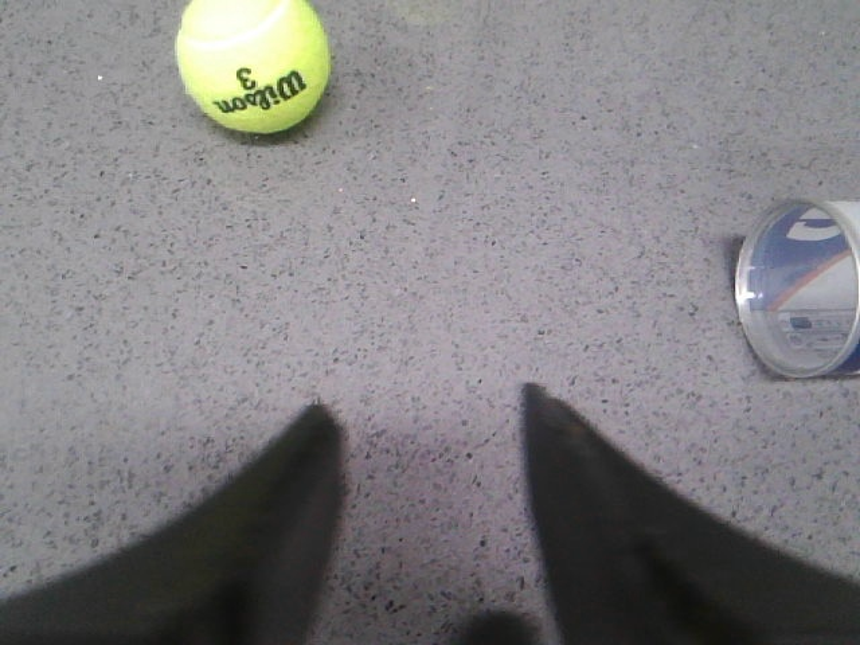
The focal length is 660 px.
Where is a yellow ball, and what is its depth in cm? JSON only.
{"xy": [251, 57], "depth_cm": 28.1}
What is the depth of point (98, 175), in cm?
30.9
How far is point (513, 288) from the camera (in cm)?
30.9
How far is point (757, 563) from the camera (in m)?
0.068
